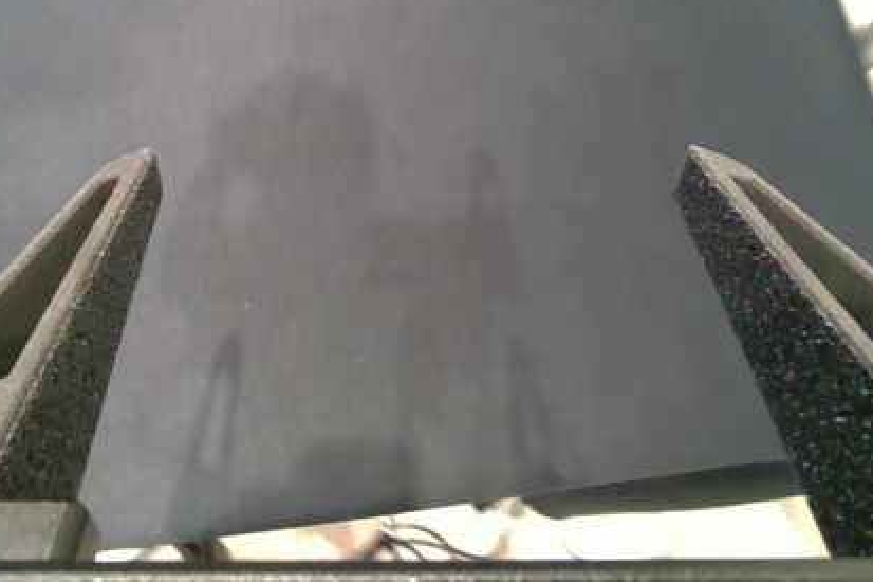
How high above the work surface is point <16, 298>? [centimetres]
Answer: ~15.6 centimetres
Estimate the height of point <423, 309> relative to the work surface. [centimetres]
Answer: ~0.0 centimetres
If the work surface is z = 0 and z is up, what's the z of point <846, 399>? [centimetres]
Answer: ~16.9 centimetres
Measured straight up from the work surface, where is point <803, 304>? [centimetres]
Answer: ~16.4 centimetres
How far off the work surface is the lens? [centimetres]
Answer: ~24.8 centimetres
